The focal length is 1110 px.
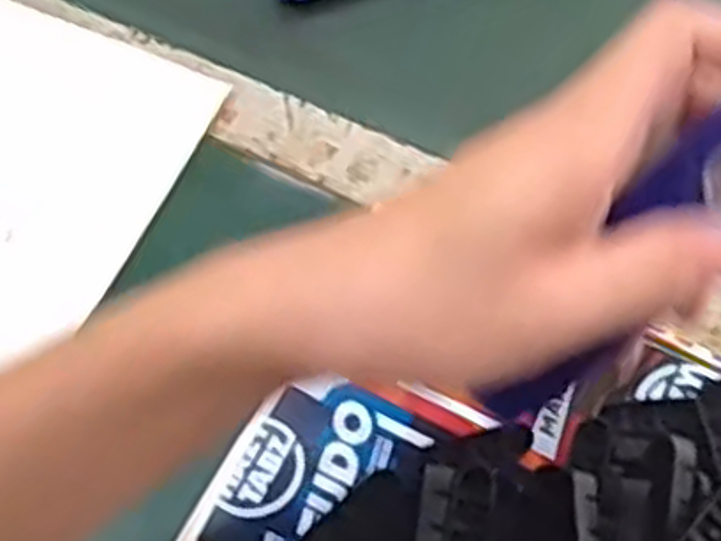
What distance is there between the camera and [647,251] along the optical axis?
28.1 cm

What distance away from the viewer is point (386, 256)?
0.274 meters

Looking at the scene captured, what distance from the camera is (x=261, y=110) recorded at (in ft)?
1.707

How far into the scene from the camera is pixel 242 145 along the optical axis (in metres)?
0.517

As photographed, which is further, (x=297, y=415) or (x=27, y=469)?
(x=297, y=415)

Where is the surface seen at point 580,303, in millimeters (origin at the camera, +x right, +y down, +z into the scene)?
(55, 8, 274)

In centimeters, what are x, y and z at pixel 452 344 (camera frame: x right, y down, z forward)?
(2.3, 1.8, 27.3)

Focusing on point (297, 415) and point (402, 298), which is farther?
point (297, 415)

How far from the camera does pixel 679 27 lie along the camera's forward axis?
0.277m

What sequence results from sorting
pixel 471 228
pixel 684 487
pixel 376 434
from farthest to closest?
pixel 376 434
pixel 684 487
pixel 471 228

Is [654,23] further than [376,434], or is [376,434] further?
[376,434]

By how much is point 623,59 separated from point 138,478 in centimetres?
17.2

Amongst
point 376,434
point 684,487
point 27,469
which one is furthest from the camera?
point 376,434

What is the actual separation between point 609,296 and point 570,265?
14 millimetres

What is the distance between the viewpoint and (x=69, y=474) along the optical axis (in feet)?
0.991

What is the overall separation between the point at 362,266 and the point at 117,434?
8.1 cm

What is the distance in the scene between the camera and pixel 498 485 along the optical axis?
1.346 ft

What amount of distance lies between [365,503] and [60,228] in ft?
0.636

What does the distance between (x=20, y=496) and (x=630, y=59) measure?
0.196m

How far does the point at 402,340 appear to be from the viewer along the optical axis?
0.273 m

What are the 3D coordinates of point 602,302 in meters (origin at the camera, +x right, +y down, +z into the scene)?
(0.060, 0.008, 0.275)

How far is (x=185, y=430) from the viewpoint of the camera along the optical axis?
0.989 ft
